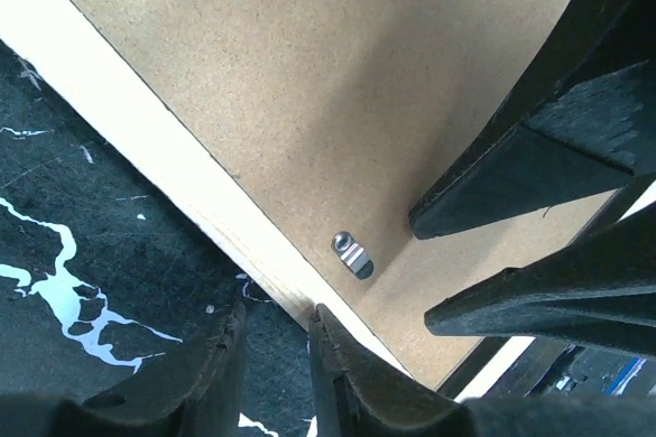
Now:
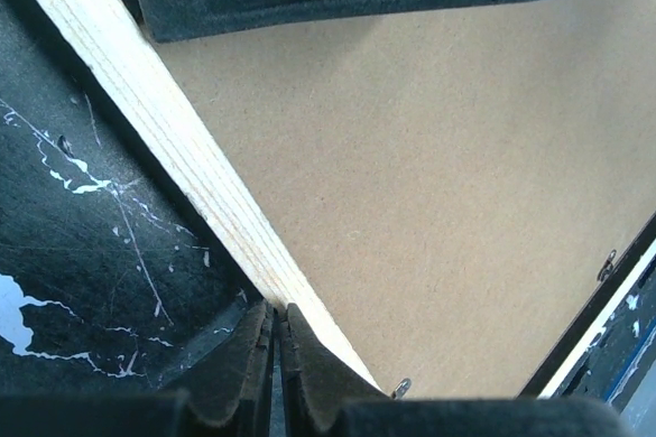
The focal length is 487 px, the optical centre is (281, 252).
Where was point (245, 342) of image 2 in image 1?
on the gripper
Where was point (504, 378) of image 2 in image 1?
[513, 251]
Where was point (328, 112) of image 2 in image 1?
out of view
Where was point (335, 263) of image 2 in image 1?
[169, 24]
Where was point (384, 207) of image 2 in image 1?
out of view
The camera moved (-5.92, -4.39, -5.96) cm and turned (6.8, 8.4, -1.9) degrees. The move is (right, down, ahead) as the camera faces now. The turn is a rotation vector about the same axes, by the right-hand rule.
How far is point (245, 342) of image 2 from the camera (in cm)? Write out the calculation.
Same point in image 1: it moves with the camera, so can't triangulate
Depth by eye ≈ 10.6 cm
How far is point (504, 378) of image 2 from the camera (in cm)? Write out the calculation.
Same point in image 1: (513, 251)
Lens distortion: small
With the camera's turn undone = (513, 251) rotated by (-6.8, -8.4, 1.9) degrees = (431, 314)
Shift in x = 431 − 504 = -73 px
Pixels from centre = 431 − 281 = 150 px
Depth = (focal length × move right − pixels from centre × move ahead) ÷ shift = (487 × (-5.92) − 150 × (-5.96)) ÷ (-73) = (-2883.04 − (-894)) ÷ (-73) = -1989.04 ÷ (-73) = 27.2 cm
